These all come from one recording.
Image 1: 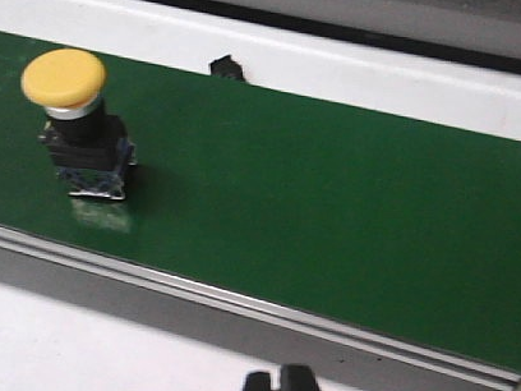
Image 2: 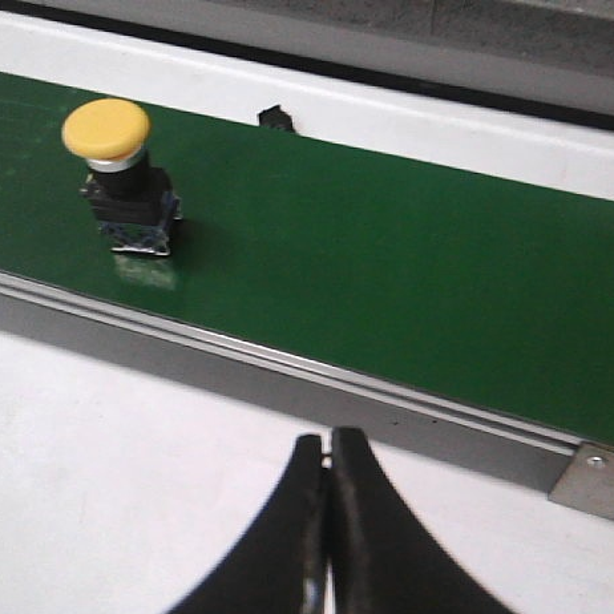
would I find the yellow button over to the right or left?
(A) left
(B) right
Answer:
(A)
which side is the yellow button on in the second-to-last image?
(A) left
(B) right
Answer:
(A)
